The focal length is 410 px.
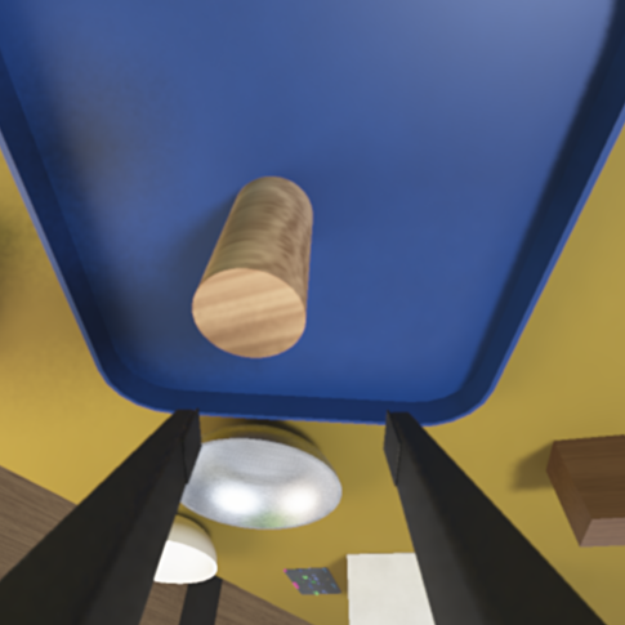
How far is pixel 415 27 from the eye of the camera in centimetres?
14.8

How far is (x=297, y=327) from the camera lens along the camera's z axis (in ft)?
0.444

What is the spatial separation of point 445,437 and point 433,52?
24.3 cm

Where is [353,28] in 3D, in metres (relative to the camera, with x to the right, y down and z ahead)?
(0.014, -0.100, 0.149)

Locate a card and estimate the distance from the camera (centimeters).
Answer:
(313,580), 48.6 centimeters

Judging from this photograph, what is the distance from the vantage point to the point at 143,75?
15.9 cm

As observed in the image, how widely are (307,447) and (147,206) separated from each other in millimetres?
175

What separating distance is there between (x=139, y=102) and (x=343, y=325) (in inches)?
5.63

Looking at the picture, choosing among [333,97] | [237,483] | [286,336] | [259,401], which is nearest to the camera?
[286,336]

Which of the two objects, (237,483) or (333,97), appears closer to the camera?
(333,97)

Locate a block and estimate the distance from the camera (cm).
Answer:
(606, 491), 26.3 cm

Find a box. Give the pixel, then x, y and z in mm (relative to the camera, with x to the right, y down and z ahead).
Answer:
(389, 606), at (76, 289, 392)

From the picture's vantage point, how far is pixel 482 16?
5.75 inches

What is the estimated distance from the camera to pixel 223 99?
0.164 meters

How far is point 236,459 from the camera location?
320 millimetres

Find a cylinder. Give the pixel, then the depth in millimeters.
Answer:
[258,272], 122 millimeters

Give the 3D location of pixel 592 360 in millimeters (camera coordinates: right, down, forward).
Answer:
(167, 29, 248)

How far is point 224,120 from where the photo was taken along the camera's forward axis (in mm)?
168

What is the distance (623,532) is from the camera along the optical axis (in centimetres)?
26.2

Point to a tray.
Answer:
[331,99]

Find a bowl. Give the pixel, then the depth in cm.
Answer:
(260, 478), 33.7 cm

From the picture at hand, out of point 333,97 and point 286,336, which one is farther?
point 333,97

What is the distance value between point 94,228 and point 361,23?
0.147m
